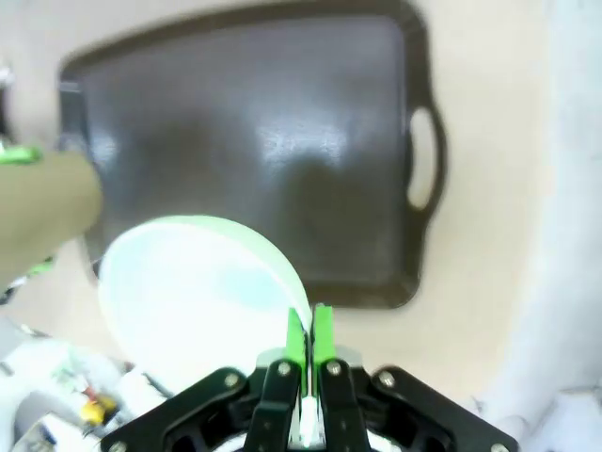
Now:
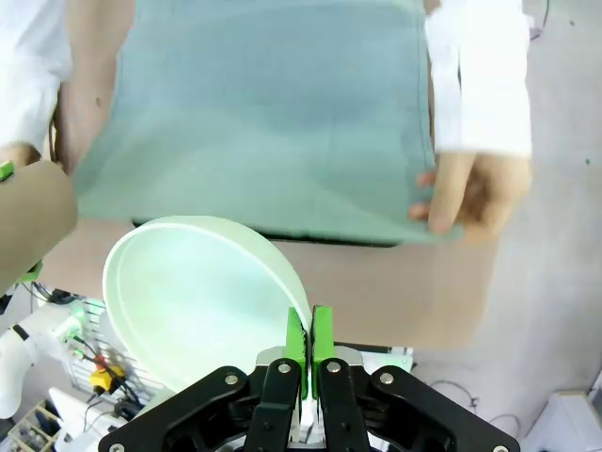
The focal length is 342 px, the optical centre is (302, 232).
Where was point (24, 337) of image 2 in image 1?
[10, 374]
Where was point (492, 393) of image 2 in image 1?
[498, 395]
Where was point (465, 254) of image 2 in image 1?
[481, 307]
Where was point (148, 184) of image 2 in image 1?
[109, 230]
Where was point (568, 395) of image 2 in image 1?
[574, 395]
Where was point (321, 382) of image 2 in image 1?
on the gripper
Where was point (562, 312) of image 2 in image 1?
[568, 313]
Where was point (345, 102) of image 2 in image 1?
[336, 131]
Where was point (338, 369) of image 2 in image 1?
on the gripper
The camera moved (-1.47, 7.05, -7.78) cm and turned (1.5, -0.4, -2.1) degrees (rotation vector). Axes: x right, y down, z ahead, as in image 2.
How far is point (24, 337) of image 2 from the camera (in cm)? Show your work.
Match in image 1: (10, 374)
Lens distortion: too large to triangulate
Depth by eye ≈ 63.4 cm
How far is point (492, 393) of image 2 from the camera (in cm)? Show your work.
Match in image 1: (498, 395)
Lens distortion: too large to triangulate
Depth by eye ≈ 147.9 cm
